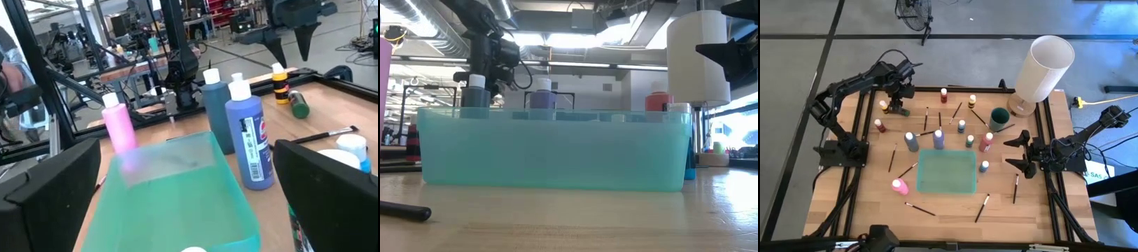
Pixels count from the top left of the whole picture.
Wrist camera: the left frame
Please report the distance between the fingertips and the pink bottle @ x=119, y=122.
around 41.5 cm
